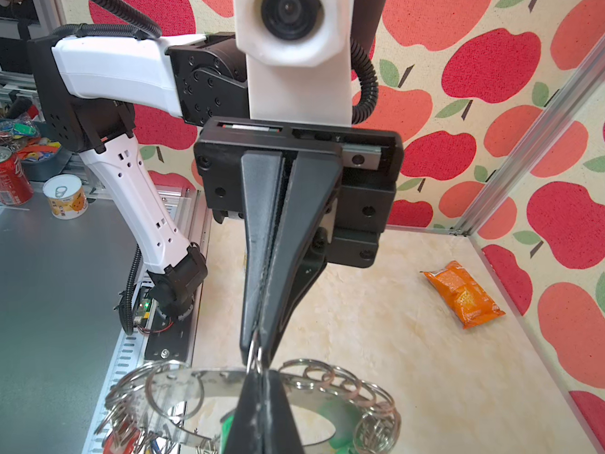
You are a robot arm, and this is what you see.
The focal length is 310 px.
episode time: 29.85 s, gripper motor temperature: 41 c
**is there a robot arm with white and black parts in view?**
yes, there's a white and black robot arm in view.

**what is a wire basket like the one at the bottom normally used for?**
it's normally used for holding or carrying things.

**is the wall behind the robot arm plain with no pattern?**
no, the wall is covered in a fruit pattern.

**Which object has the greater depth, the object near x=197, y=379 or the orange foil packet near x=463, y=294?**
the orange foil packet

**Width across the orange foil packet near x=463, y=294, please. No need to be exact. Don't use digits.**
three inches

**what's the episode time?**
the episode time is 29.85 s.

